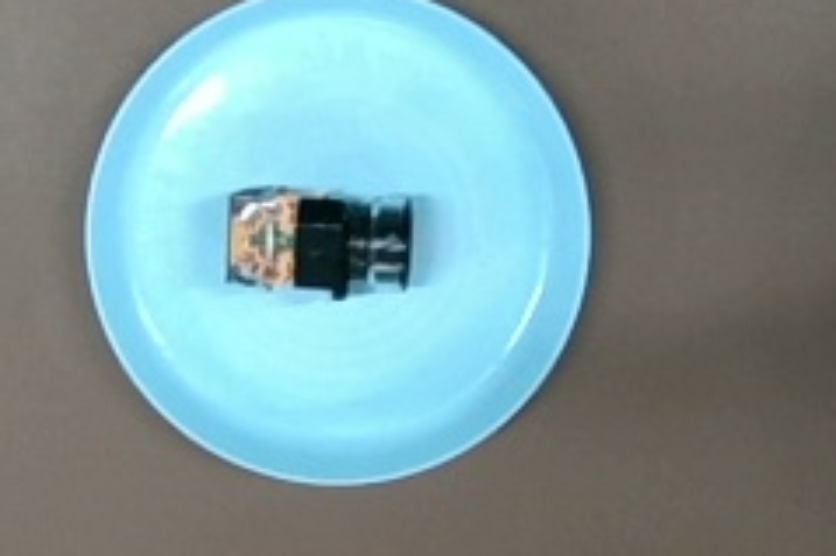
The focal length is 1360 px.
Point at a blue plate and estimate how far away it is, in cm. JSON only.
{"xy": [362, 92], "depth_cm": 50.1}
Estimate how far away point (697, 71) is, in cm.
49.9
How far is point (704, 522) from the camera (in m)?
0.53
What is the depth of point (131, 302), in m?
0.52
